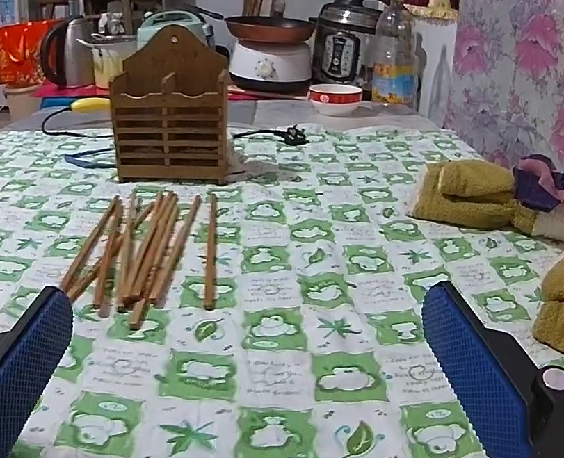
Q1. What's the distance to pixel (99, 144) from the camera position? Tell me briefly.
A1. Estimated at 66.2 cm.

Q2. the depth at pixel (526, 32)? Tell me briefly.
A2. That's 57.9 cm.

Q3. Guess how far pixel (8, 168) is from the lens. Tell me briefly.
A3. It's roughly 53.7 cm from the lens.

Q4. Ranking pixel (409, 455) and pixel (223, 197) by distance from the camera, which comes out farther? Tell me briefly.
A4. Pixel (223, 197) lies farther out.

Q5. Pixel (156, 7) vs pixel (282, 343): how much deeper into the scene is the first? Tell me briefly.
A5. I'd say 176.1 cm.

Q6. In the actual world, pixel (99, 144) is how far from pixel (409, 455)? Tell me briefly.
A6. 64.9 cm or so.

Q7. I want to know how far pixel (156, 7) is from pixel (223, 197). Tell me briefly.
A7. roughly 203.3 cm

